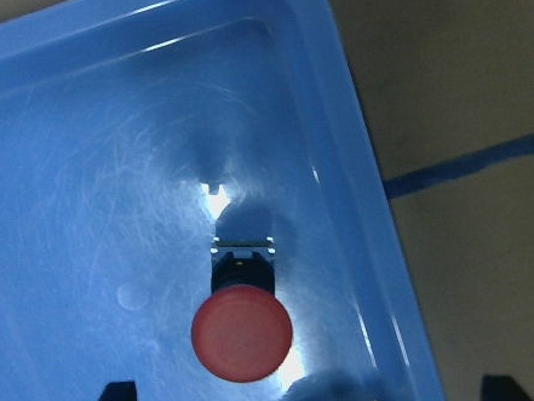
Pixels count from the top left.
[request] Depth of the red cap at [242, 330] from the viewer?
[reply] 21.0 centimeters
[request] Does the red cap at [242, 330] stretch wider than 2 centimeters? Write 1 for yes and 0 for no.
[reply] 1
